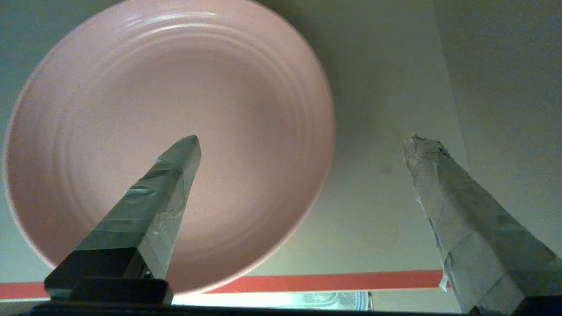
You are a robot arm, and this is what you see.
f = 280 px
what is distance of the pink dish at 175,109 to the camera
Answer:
20.7 cm
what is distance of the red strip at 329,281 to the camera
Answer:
17.4 cm
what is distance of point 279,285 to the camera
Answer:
17.4 cm
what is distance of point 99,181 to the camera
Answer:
19.0 cm
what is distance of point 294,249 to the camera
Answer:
18.0 cm
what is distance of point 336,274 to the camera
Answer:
17.5 cm
